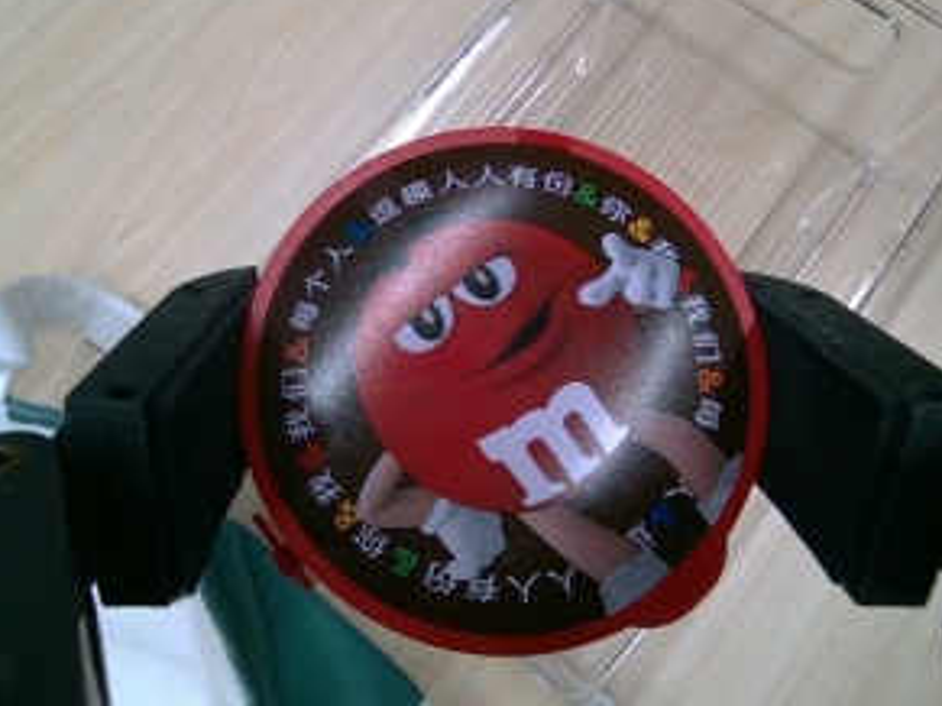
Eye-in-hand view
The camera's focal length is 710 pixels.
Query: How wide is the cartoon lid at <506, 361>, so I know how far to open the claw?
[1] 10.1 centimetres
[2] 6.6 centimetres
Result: [2]
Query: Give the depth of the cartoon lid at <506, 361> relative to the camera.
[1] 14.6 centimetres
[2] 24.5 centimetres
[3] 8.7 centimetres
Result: [3]
